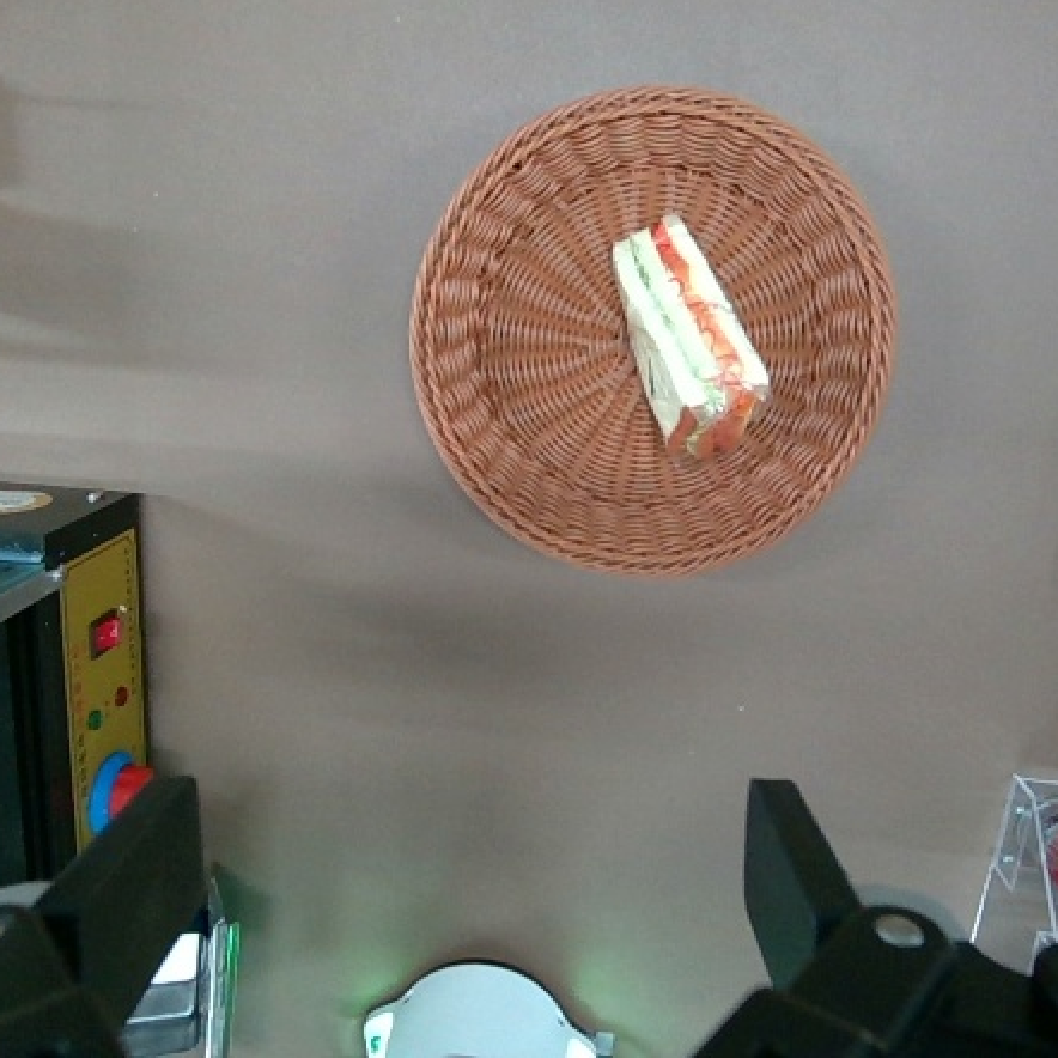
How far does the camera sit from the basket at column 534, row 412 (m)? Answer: 0.62 m.
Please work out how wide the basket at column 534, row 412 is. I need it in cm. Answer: 29 cm.
